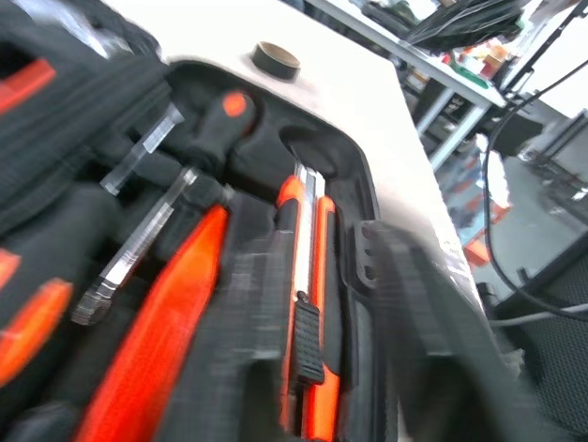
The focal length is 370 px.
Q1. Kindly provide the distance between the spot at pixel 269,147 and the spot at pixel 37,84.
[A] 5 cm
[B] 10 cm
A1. [B] 10 cm

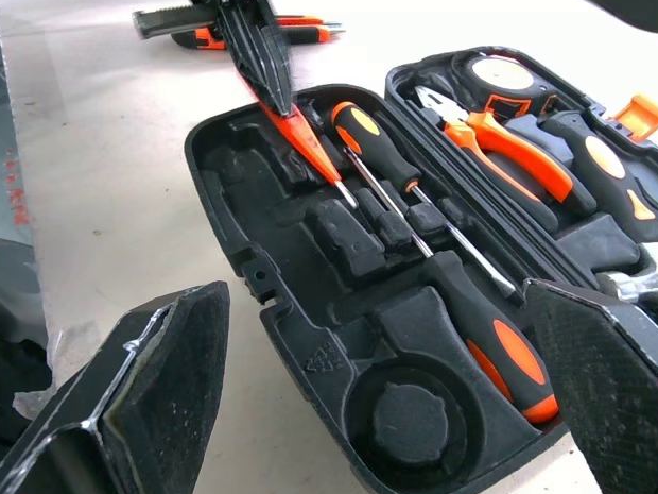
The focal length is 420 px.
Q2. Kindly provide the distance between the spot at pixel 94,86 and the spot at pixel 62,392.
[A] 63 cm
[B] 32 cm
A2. [B] 32 cm

